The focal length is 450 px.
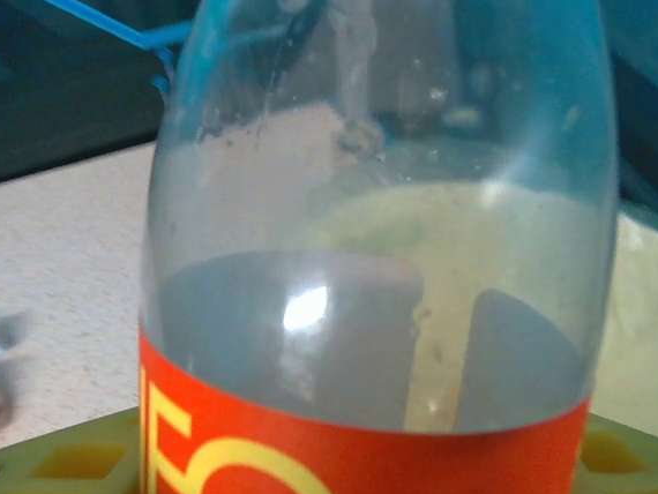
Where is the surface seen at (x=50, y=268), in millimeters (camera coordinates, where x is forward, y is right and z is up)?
(558, -350, -27)

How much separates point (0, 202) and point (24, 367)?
0.870ft

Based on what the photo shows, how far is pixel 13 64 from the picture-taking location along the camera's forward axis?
1.748 feet

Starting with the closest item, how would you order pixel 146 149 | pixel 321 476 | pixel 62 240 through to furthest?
pixel 321 476 → pixel 62 240 → pixel 146 149

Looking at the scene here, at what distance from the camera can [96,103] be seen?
1.993ft

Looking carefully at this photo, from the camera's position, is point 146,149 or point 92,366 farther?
point 146,149

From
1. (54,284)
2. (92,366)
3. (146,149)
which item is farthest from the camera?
(146,149)

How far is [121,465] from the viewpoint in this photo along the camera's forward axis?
0.199 ft

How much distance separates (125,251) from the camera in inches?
22.41

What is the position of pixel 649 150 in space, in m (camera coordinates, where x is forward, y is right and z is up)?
(0.281, 0.199, 0.060)

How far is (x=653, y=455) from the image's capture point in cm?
6.4

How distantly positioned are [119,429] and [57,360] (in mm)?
507

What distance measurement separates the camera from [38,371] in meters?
0.485

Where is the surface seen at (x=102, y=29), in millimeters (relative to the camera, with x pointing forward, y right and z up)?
(539, -276, 265)

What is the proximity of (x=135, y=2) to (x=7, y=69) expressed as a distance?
0.176 meters

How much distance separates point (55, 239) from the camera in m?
0.581

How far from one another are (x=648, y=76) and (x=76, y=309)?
57.7cm

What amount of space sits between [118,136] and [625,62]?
0.625m

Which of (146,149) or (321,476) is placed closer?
(321,476)

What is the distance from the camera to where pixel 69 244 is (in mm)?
577

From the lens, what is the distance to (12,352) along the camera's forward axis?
498mm

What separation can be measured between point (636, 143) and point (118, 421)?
12.91 inches

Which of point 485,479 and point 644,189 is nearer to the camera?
point 485,479
